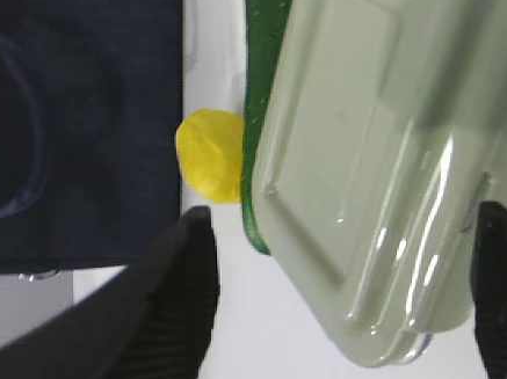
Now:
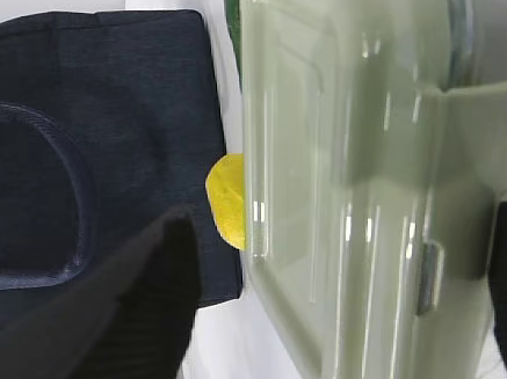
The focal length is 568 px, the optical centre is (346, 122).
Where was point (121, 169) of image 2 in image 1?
[74, 111]
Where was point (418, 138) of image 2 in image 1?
[501, 80]
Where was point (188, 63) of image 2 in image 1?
[160, 16]
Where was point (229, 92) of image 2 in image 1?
[199, 51]
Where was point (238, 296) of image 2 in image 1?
hidden
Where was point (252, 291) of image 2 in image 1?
hidden
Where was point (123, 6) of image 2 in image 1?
out of view
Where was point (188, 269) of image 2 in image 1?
on the gripper
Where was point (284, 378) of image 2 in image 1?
[217, 336]
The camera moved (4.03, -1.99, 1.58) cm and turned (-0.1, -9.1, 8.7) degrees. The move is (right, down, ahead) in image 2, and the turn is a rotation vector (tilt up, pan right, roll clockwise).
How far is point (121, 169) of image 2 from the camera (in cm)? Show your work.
In image 1: (74, 111)
Lens distortion: small
Corrected for the turn = (74, 111) rotated by (0.1, 9.1, -8.7) degrees = (179, 143)
Shift in x = 179 - 121 = 58 px
Pixels from centre = 179 - 346 = -167 px
Depth = (focal length * move right - pixels from centre * move ahead) / shift = (568 * 4.03 - (-167) * 1.58) / 58 = (2289.04 - (-263.86)) / 58 = 2552.9 / 58 = 44.0 cm
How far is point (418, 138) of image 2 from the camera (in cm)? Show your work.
In image 1: (501, 80)
Lens distortion: small
Corrected for the turn = (501, 80) rotated by (0.1, 9.1, -8.7) degrees = (594, 45)
Shift in x = 594 - 418 = 176 px
Pixels from centre = 594 - 346 = 248 px
Depth = (focal length * move right - pixels from centre * move ahead) / shift = (568 * 4.03 - 248 * 1.58) / 176 = (2289.04 - 391.84) / 176 = 1897.2 / 176 = 10.8 cm
